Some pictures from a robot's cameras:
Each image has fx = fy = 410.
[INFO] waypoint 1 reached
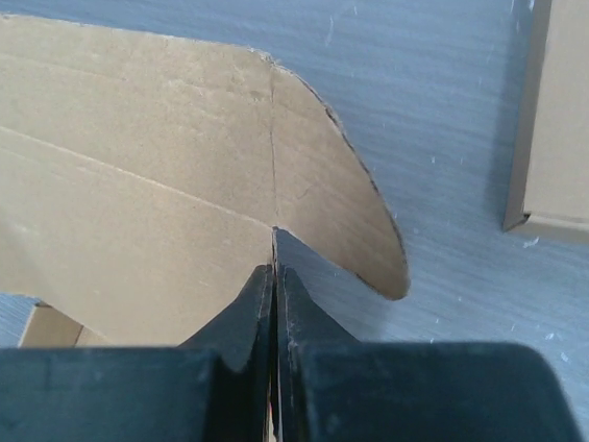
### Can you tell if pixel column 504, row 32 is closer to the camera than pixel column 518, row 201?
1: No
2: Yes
1

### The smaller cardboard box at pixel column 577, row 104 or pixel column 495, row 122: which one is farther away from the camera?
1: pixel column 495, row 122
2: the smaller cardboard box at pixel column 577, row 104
1

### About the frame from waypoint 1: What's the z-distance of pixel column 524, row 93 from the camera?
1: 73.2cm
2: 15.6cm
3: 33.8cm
3

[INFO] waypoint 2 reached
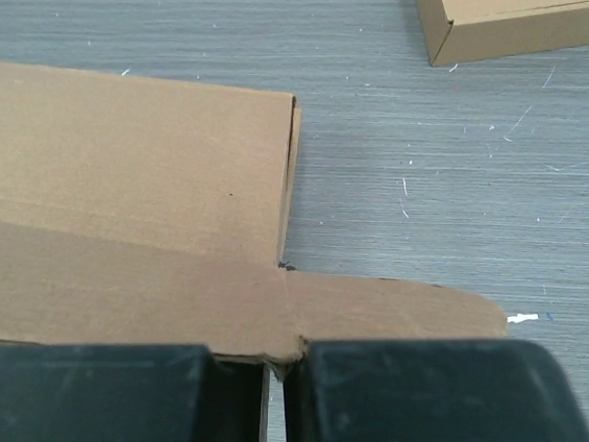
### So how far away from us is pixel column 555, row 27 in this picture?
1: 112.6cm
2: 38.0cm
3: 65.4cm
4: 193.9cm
2

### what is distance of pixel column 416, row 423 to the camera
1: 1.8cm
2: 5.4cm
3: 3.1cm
3

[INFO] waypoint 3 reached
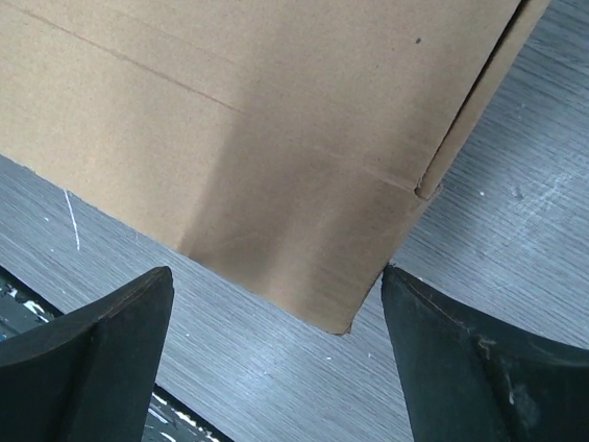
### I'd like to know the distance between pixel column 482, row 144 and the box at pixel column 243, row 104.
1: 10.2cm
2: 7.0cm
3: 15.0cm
1

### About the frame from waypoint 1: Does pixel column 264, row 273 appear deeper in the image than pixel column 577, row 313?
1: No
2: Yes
1

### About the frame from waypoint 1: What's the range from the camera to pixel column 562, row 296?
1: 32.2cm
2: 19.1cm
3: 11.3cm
1

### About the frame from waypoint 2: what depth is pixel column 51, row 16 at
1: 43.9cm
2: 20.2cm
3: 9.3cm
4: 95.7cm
1

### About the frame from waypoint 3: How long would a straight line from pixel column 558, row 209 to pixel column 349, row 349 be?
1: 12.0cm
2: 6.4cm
1

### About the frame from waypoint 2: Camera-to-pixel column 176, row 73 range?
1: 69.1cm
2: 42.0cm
2

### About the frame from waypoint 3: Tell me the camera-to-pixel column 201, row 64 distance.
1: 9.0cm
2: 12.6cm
2

